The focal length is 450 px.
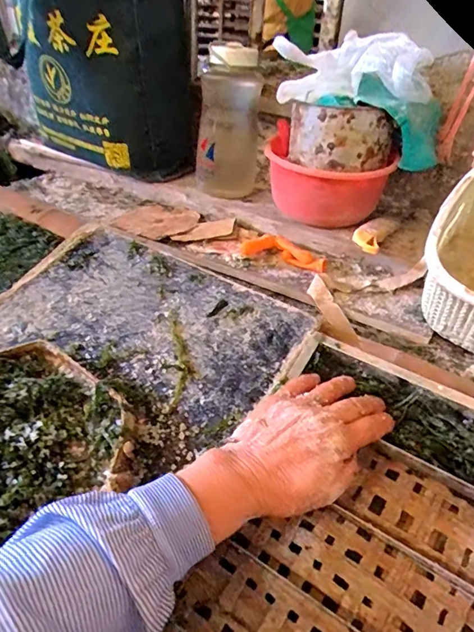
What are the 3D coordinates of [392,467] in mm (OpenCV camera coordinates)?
(130, 127, 373)

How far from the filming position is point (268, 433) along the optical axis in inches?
13.48

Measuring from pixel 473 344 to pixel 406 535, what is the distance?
213 mm

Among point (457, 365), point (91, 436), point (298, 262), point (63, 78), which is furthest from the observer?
point (63, 78)

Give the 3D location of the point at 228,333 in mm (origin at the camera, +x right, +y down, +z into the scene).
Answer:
(-8, 17, 457)

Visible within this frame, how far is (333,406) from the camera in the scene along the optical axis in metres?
0.359

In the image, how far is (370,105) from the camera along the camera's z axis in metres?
0.533

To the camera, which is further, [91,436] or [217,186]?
[217,186]

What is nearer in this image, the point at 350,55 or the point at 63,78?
the point at 350,55

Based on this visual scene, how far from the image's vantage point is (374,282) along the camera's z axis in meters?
0.566

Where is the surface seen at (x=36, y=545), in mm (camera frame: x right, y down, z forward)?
(-109, 125, 244)

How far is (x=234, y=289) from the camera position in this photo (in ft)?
1.612

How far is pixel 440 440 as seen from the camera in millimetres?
365

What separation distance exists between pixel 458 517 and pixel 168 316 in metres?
0.318

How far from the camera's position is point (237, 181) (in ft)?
2.317

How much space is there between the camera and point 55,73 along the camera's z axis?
0.663 metres

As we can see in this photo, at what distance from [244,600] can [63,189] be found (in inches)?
27.08

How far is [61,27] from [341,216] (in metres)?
0.468

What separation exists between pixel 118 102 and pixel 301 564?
0.661 meters

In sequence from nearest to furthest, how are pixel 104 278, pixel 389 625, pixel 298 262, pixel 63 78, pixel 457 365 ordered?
pixel 389 625 → pixel 457 365 → pixel 104 278 → pixel 298 262 → pixel 63 78

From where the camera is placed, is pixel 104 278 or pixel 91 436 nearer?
pixel 91 436

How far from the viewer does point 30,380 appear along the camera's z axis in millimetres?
422

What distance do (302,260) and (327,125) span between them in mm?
167
